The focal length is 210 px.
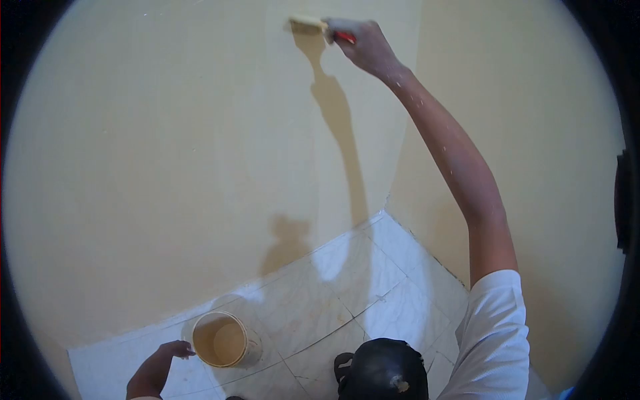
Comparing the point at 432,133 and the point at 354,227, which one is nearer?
the point at 432,133

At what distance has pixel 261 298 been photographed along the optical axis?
0.700 m

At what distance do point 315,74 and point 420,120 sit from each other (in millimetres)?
268

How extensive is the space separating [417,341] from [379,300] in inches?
9.26

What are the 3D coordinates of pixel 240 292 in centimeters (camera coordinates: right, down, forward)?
(-30.8, 35.9, 71.9)

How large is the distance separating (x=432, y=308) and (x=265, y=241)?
0.711 meters

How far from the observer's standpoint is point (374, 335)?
597mm

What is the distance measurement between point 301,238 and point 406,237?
1.671 ft

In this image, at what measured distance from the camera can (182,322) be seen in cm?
59.3

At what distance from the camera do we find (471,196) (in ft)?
0.732

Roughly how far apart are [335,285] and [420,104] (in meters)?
0.684

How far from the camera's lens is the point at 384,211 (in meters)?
1.015

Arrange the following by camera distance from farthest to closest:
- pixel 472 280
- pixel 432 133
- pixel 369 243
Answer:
pixel 369 243, pixel 432 133, pixel 472 280

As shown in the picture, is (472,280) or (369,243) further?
(369,243)

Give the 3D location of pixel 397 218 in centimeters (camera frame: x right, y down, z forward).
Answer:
(39.9, 8.3, 96.5)

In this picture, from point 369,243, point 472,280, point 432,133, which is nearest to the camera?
point 472,280

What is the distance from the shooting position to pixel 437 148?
254mm

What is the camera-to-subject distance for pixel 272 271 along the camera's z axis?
78.0cm

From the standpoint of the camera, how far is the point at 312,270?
0.789 metres

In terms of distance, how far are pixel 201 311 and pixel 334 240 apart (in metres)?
0.659

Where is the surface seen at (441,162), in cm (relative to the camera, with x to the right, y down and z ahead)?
(18.4, -5.8, 26.1)

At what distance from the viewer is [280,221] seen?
0.654m

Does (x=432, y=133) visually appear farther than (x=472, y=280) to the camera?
Yes
